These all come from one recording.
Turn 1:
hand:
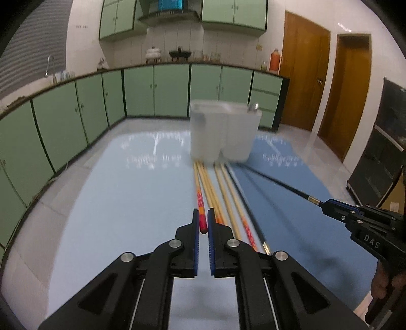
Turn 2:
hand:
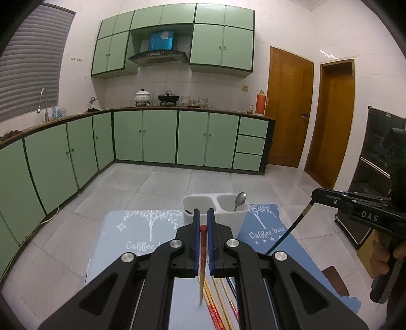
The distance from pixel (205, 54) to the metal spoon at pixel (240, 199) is 187 cm.
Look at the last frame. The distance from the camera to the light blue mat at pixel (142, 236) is 37 cm.
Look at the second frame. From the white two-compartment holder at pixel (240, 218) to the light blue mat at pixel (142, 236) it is 26 cm.
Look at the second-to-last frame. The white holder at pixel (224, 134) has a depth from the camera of 32 cm.
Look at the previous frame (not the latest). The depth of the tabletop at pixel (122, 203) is 24 cm.
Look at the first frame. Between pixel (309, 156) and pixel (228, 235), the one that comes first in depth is pixel (228, 235).
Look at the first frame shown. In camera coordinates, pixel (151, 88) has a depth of 170 cm.
